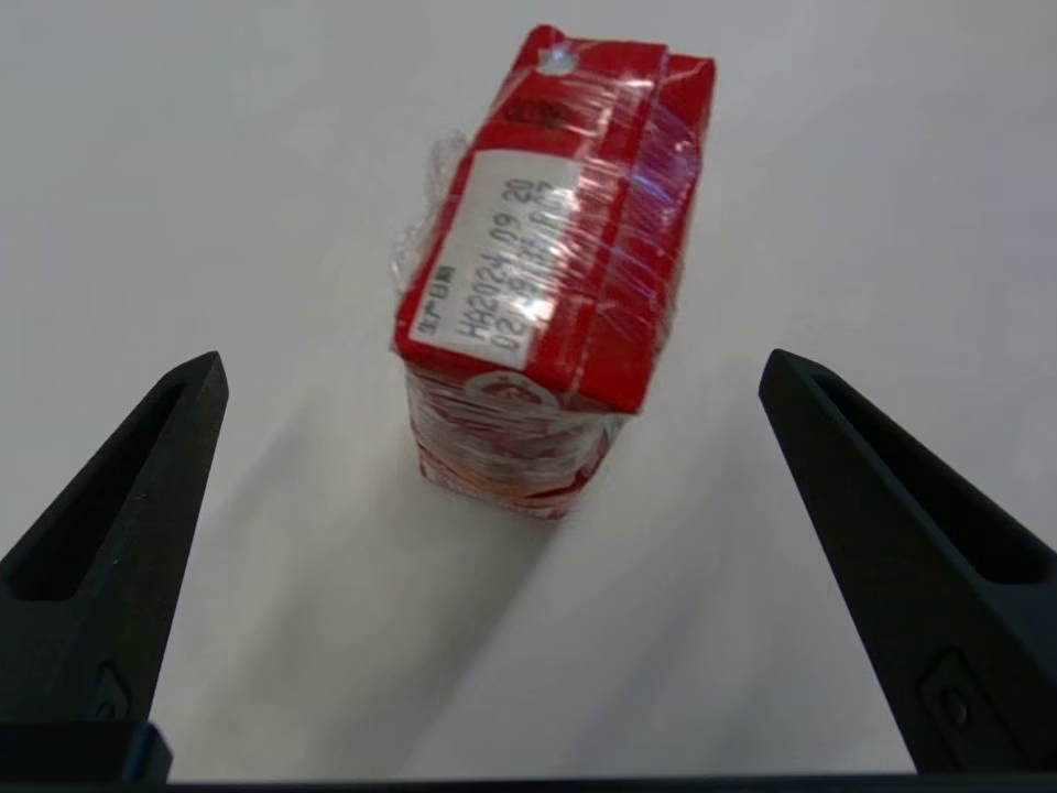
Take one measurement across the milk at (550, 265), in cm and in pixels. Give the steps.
Real span ≈ 3.2 cm
Edges: (423, 224), (674, 305)
Apparent span = √((674 - 423)² + (305 - 224)²) = 264 px
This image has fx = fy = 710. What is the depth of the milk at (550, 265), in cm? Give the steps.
Distance = focal length · real span / apparent span = 710 · 3.2 / 264 = 8.6 cm
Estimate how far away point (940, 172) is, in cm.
18.2
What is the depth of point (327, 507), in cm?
16.1
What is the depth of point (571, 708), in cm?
14.9
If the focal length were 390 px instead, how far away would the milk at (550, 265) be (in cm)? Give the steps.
Distance = focal length · real span / apparent span = 390 · 3.2 / 264 = 4.7 cm
